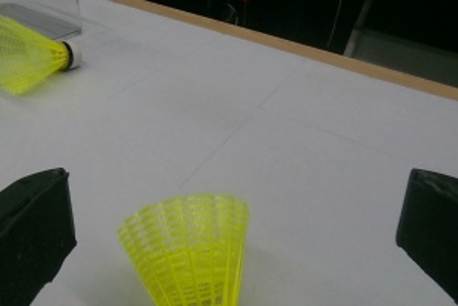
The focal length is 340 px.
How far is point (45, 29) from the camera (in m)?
0.406
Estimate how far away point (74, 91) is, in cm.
30.9
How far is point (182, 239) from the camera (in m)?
0.137
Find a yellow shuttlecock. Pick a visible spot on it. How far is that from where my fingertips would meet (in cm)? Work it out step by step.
Where the fingertips would meet: pixel (233, 190), depth ~ 11.2 cm
Yellow shuttlecock: pixel (25, 56), depth ~ 29.2 cm
Ahead = object depth - fingertip depth = 29.2 - 11.2 = 18.0 cm
Right of the fingertips ~ -16.8 cm
Down from the fingertips ~ -10.7 cm
Total distance = sqrt(ahead**2 + right**2 + down**2) = sqrt(18.0**2 + (-16.8)**2 + (-10.7)**2) = 26.8 cm
